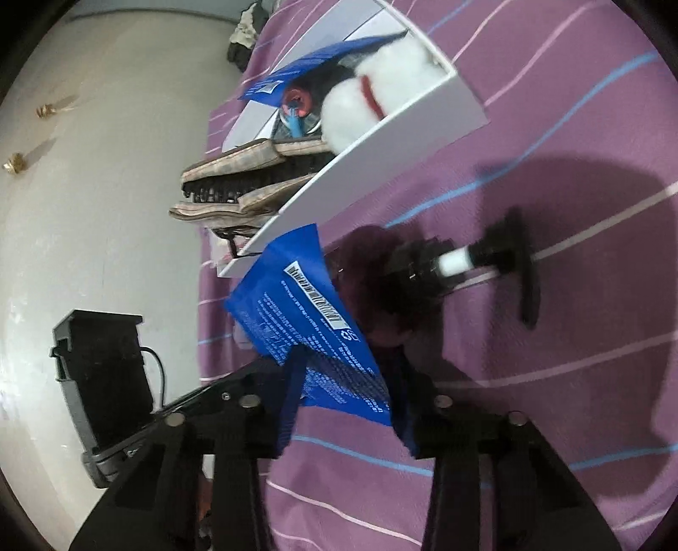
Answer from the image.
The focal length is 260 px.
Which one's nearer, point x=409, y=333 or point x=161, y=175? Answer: Point x=409, y=333.
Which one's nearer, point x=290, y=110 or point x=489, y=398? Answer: Point x=489, y=398.
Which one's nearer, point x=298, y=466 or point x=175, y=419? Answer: Point x=175, y=419.
